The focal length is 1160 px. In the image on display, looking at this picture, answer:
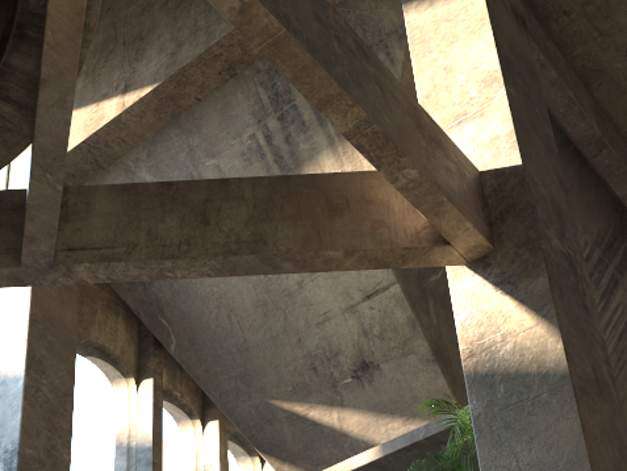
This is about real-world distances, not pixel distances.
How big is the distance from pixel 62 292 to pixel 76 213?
11.9 ft

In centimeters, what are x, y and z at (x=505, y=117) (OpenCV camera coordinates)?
(119, -71, 767)

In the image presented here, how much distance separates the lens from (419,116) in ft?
23.0

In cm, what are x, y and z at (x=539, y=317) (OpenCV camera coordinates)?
(126, 46, 661)

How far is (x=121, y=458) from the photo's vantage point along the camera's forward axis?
47.8 meters

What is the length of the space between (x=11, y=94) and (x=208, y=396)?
5.68 metres

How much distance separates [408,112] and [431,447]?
3611mm

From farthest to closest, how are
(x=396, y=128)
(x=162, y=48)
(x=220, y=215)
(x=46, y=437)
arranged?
(x=162, y=48) → (x=46, y=437) → (x=220, y=215) → (x=396, y=128)

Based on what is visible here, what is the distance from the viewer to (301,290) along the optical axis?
412 inches

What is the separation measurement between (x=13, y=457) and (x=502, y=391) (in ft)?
14.7

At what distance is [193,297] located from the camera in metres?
11.0

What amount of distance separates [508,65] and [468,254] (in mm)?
1599

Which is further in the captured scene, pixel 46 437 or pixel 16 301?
pixel 16 301

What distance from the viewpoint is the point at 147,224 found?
714 centimetres

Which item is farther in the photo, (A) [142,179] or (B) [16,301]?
(A) [142,179]

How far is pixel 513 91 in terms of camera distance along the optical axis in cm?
792

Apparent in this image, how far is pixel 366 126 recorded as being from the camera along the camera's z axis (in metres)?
6.33

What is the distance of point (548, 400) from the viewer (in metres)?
6.26

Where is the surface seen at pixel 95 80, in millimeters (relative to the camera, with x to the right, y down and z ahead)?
(-2103, -1457, 11532)

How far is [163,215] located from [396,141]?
1574 mm

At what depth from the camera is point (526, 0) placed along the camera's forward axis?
10.4 metres

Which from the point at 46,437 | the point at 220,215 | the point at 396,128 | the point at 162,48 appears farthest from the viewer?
the point at 162,48

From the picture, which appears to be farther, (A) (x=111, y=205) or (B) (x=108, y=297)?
(B) (x=108, y=297)
